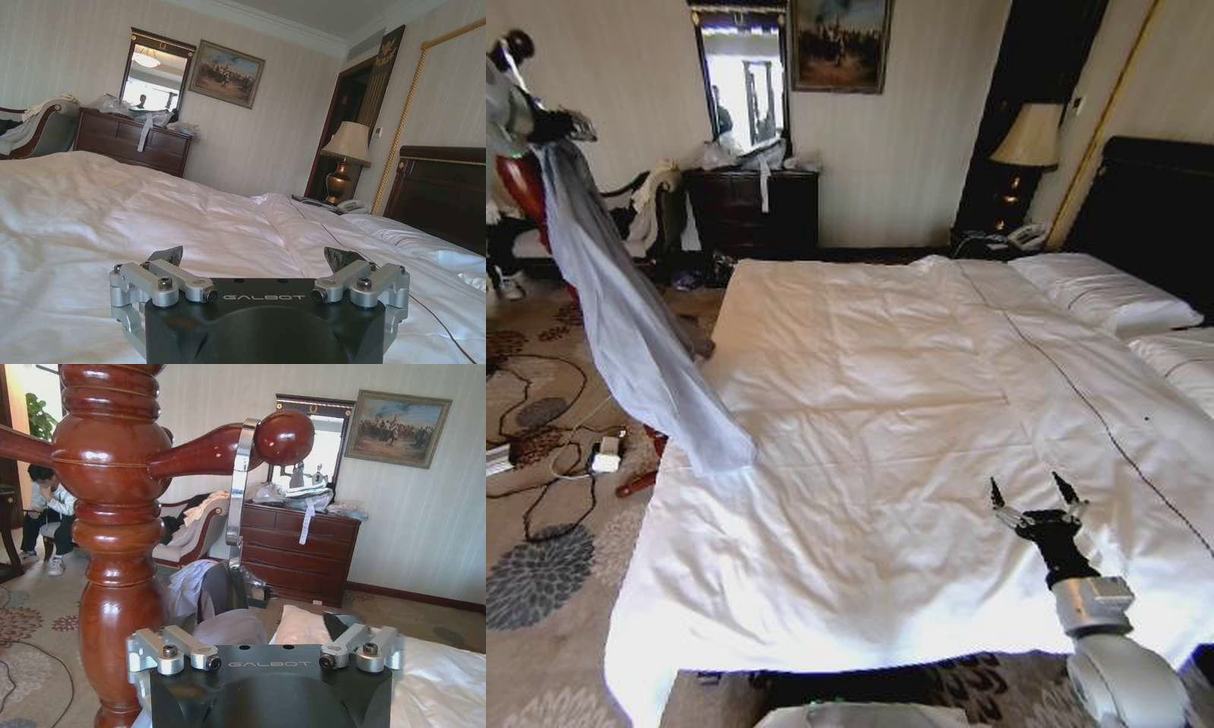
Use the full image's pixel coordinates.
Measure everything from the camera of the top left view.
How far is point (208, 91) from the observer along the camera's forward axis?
3.650 metres

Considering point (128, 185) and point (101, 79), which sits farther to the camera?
point (101, 79)

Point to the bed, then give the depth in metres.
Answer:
(114,197), 0.975 metres

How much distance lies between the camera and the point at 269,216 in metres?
1.358

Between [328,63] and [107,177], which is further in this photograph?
[328,63]

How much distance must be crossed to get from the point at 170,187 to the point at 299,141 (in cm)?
272.8

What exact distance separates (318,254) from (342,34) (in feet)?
11.878

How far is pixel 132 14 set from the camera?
11.242 ft

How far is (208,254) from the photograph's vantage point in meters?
0.704

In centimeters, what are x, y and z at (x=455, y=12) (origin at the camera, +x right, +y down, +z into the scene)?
(149.7, -119.3, 203.8)

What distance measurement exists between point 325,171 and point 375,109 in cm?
123.2

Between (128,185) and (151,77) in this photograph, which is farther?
(151,77)

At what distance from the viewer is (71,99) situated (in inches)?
115.87

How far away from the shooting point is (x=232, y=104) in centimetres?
371.6

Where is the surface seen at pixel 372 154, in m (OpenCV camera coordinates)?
(1.180, -0.265, 2.617)

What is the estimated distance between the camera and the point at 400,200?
206.0 cm

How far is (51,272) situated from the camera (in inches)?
18.85

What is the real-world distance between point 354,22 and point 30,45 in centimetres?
367.5
